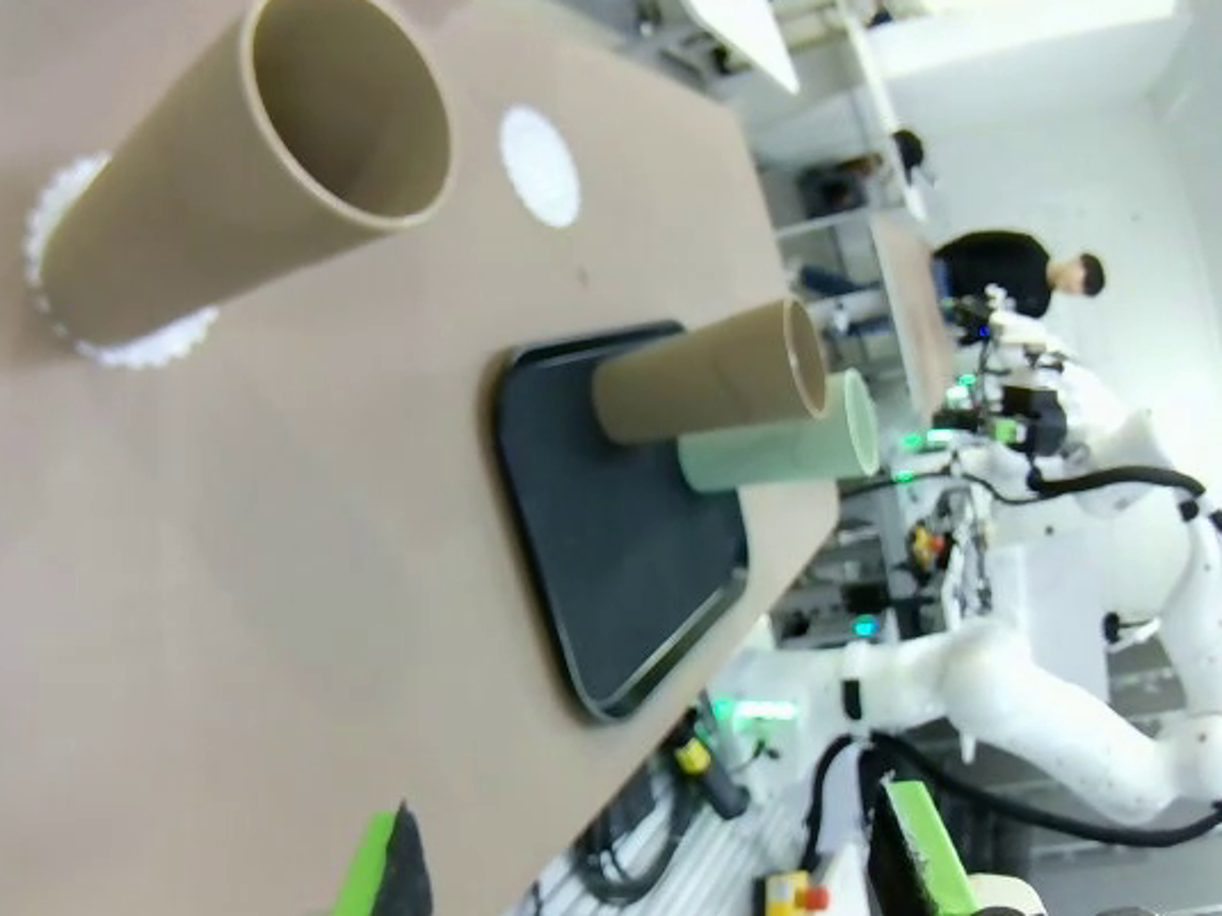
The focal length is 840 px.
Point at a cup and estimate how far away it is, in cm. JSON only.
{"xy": [752, 368], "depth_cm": 53.2}
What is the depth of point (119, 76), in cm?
30.0
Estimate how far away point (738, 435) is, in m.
0.689
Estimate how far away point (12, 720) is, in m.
0.242
